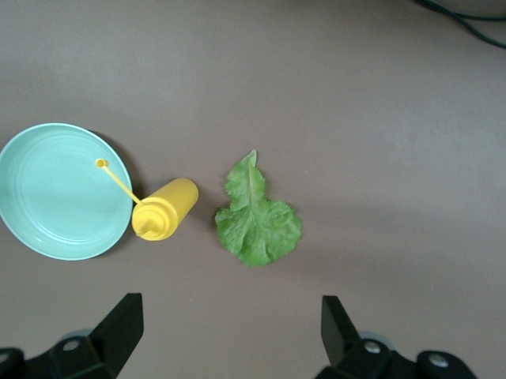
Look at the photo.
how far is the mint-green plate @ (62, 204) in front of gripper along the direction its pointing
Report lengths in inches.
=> 11.5 inches from the fingertips.
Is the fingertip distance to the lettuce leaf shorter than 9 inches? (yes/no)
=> No.
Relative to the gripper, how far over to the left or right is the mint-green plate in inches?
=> Maybe 10.8 inches to the left.
